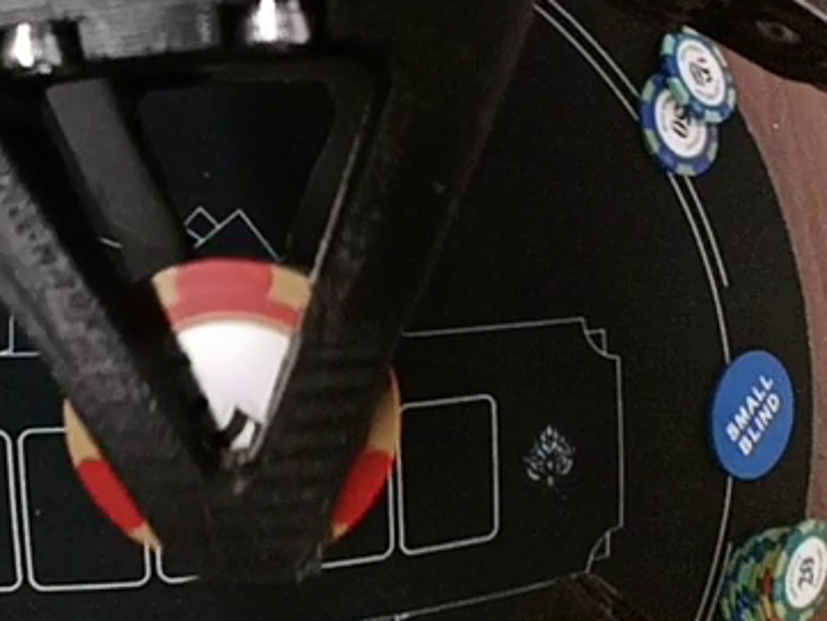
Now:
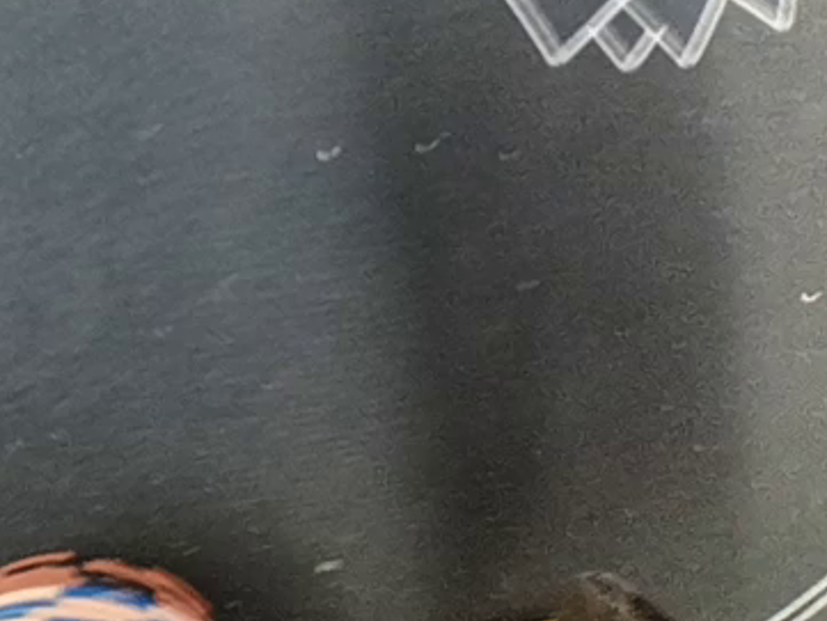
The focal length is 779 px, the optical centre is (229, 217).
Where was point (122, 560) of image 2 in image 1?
out of view
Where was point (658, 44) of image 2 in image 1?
out of view
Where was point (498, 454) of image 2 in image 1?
out of view
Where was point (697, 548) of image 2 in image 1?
out of view
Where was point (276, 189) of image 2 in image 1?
out of view
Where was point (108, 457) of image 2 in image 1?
out of view
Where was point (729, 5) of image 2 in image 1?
out of view
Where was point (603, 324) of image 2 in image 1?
out of view
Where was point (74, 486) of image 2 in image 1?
out of view
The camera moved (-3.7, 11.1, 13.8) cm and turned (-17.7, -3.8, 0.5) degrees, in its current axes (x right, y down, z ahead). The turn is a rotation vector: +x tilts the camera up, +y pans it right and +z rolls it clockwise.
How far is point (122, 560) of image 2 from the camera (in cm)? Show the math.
Match in image 1: out of view, so can't triangulate
Estimated depth ≈ 9.3 cm
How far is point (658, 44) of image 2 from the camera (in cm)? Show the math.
Match in image 1: out of view, so can't triangulate
Estimated depth ≈ 9.1 cm
